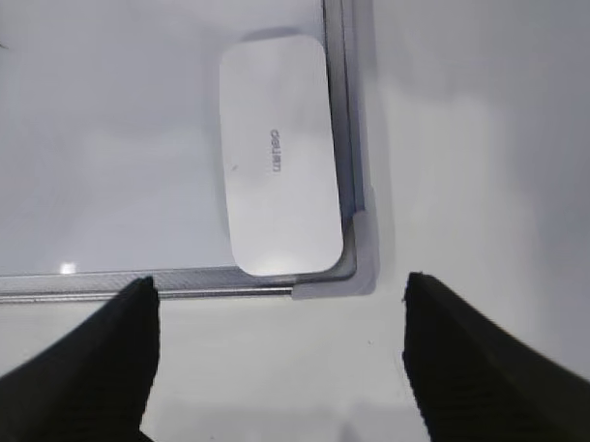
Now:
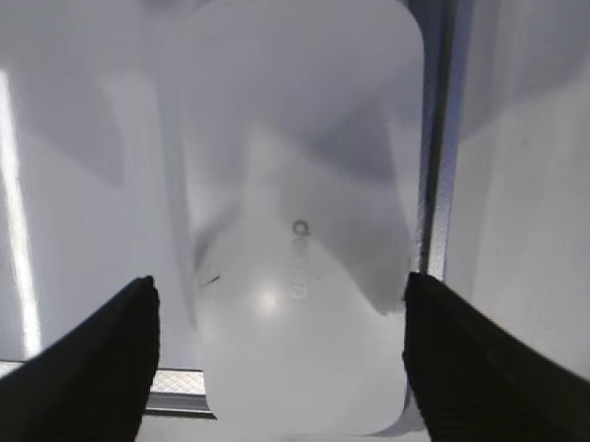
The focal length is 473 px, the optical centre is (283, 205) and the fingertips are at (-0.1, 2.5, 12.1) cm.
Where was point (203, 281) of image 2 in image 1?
[229, 169]
